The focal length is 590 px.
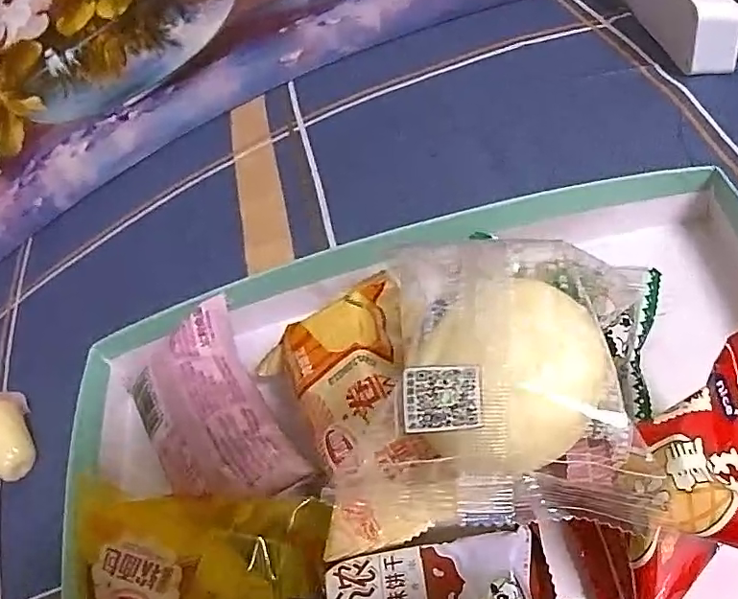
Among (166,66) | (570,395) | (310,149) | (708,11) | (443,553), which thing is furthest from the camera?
(166,66)

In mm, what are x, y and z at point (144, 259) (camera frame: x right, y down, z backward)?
(-134, -30, -338)

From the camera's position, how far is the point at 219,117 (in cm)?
40.1

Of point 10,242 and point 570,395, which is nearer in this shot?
point 570,395

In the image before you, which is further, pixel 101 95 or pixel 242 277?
pixel 101 95

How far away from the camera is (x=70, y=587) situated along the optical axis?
197 millimetres

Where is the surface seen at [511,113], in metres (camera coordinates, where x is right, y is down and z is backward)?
(0.072, -0.103, -0.300)

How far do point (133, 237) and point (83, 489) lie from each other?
0.196 metres

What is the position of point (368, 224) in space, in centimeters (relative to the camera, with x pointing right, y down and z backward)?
(-0.1, -3.6, -28.3)

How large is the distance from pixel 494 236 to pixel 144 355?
0.166m

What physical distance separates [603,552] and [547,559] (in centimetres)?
2.5

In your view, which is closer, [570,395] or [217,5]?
[570,395]

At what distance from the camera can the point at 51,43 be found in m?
0.337

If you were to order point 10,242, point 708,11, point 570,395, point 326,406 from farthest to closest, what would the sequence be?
point 10,242 → point 708,11 → point 326,406 → point 570,395

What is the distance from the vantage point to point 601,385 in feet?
0.423

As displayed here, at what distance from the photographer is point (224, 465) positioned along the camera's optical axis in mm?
192

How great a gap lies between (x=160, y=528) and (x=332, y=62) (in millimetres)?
326

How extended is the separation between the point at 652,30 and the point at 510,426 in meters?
0.304

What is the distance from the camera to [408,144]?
1.015 ft

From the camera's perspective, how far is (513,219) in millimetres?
227

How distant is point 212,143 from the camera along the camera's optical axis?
383 mm

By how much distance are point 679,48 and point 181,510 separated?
0.331 meters

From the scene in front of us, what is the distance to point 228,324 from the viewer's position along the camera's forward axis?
0.807ft
